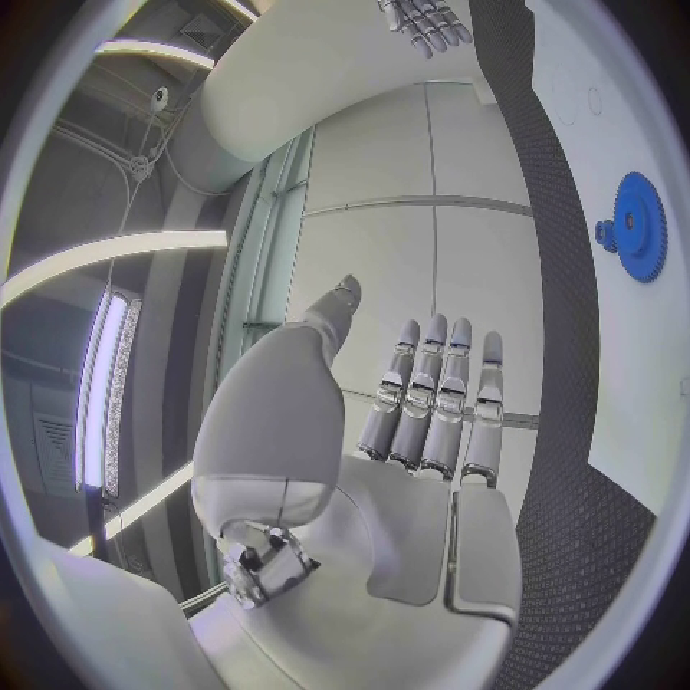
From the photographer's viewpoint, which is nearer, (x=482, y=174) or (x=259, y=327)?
(x=482, y=174)

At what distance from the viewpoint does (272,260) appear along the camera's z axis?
5.778ft

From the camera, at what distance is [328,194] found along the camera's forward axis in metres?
1.147

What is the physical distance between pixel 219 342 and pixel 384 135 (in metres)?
1.888

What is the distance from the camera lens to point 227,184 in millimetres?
1369

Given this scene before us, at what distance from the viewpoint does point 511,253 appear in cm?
73.5

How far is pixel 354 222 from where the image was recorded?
1.061m

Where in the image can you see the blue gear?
(637, 226)

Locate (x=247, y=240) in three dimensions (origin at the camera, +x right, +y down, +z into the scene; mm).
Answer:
(-1001, -841, 1694)

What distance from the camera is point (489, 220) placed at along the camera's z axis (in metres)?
0.777

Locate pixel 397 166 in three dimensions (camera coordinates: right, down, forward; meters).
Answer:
(0.292, -0.862, 0.962)

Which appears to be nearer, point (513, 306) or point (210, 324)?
point (513, 306)

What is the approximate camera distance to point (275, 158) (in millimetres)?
1738

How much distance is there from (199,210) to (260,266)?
2.618 ft

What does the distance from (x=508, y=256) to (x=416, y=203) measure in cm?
53.3

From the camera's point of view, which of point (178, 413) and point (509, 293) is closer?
point (509, 293)

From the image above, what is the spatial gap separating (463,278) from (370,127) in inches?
41.88

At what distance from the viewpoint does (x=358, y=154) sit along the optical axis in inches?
42.01
